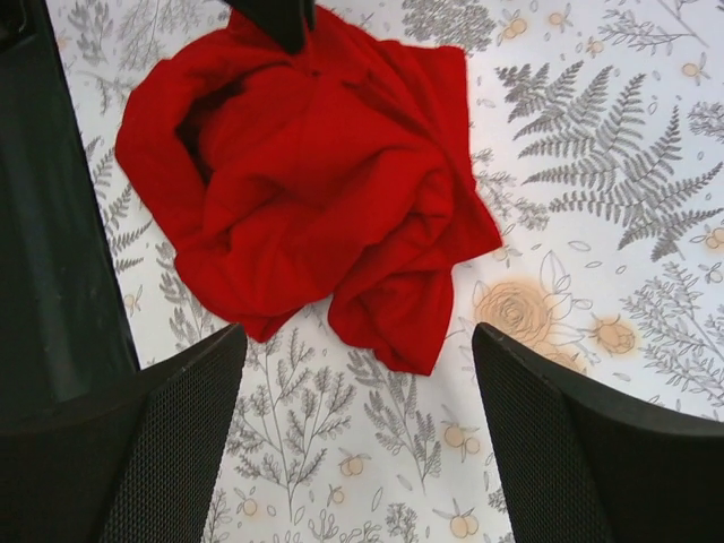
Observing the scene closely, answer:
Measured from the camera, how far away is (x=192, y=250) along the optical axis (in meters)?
0.267

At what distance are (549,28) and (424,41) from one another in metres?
0.082

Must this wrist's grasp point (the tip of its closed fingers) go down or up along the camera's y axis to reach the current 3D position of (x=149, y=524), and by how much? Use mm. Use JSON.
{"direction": "down", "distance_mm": 27}

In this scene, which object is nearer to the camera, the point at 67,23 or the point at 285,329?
the point at 285,329

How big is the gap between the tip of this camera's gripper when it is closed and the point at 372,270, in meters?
0.073

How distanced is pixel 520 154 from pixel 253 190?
0.549 feet

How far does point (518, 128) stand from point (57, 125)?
1.152 ft

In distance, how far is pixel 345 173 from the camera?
0.652 feet

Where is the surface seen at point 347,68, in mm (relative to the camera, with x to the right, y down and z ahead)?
(-9, -124, 264)

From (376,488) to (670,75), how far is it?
0.307 metres

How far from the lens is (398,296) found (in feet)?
0.798

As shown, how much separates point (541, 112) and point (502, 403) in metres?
0.229

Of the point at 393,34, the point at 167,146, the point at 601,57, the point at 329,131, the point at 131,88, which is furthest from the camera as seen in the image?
the point at 131,88

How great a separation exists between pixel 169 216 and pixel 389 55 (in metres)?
0.170

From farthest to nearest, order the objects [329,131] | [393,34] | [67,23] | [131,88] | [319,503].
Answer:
1. [67,23]
2. [131,88]
3. [393,34]
4. [319,503]
5. [329,131]

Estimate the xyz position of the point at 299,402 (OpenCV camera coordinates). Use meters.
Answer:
(-0.039, 0.077, 0.272)

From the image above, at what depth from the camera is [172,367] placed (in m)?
0.103

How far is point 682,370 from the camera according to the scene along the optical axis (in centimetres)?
23.9

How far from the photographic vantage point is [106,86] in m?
0.348

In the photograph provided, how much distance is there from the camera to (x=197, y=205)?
268 mm

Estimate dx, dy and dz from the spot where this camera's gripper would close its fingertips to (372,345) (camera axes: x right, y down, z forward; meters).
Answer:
(0.007, 0.021, 0.109)

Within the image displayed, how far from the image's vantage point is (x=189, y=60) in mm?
230

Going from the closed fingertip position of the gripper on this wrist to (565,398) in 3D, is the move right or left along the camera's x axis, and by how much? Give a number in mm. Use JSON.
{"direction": "right", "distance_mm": 40}

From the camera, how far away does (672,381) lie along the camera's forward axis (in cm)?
23.8

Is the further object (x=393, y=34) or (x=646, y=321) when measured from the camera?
(x=393, y=34)

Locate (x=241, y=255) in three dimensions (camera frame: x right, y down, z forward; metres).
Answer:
(-0.065, -0.012, 0.240)

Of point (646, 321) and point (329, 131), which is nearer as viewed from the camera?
point (329, 131)
